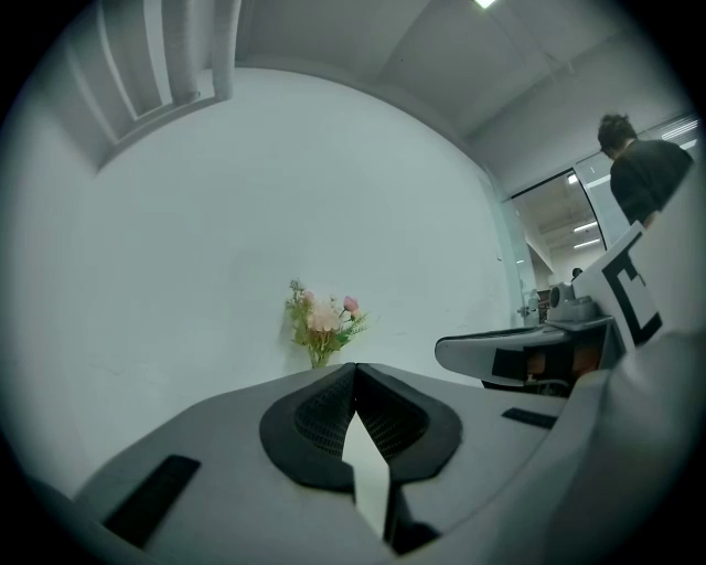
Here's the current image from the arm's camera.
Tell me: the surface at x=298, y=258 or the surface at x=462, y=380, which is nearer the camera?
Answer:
The surface at x=298, y=258
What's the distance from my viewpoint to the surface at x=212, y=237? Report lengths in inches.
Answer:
14.1 inches
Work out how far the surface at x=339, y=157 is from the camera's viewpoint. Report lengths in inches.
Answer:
22.3 inches
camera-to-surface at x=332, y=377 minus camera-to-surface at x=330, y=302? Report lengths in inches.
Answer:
-12.6 inches
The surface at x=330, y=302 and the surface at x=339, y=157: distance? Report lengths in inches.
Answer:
22.4 inches
